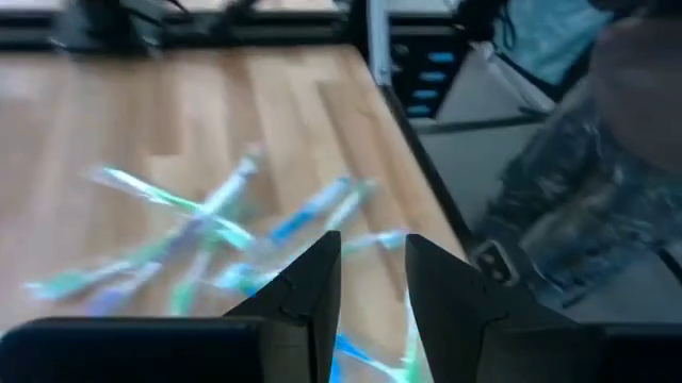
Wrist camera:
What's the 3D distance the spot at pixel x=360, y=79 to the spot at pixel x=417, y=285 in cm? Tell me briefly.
Around 48.2 centimetres, point to point.
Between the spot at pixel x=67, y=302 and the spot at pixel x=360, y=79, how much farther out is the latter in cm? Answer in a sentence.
The gap is 24.2 centimetres.
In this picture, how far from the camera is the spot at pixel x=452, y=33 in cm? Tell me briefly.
Maybe 61.7 centimetres.
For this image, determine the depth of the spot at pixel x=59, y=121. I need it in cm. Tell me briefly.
About 39.2 centimetres from the camera.
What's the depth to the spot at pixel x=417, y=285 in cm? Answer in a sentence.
I'd estimate 9.3 centimetres.
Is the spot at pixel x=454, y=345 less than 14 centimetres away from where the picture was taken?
Yes
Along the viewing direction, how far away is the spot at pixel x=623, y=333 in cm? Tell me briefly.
Somewhere near 3.5 centimetres.
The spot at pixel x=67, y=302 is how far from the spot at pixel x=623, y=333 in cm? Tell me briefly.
Looks like 37.1 centimetres.
